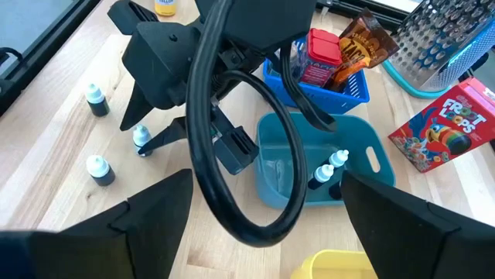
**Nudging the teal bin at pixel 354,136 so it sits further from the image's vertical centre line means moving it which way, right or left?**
Right

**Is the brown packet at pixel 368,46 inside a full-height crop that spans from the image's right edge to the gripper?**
Yes

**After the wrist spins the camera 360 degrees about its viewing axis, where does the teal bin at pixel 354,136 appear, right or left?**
Right

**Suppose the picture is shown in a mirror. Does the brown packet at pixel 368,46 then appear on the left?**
Yes

